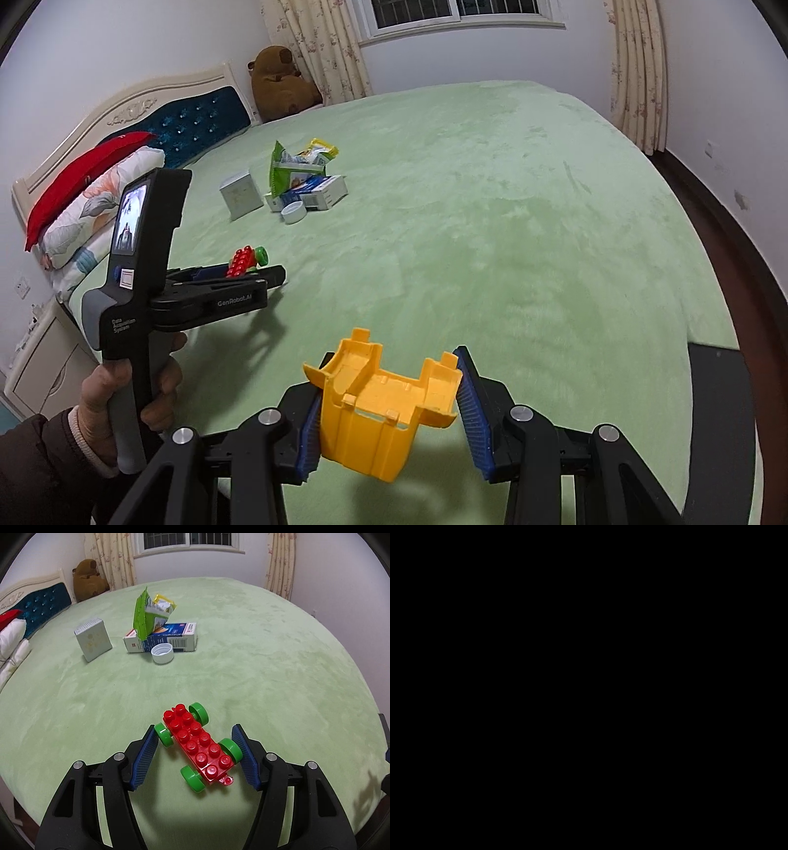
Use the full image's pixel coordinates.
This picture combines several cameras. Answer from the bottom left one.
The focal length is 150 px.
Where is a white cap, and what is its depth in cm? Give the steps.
Pixel: (163, 653)
Opposite edges: (151, 656), (173, 651)
Apparent size = √((173 − 151)² + (656 − 651)²) = 23 px
Real size ≈ 3.1 cm
Depth = focal length × real size / apparent size = 150 × 3.1 / 23 = 20.2 cm
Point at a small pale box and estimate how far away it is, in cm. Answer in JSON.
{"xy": [94, 642], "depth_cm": 22.1}
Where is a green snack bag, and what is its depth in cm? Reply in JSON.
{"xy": [144, 614], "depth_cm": 18.2}
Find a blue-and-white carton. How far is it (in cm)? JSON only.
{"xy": [170, 638], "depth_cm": 21.1}
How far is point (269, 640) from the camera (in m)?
0.245
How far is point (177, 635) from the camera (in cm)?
20.8
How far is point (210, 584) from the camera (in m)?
0.739
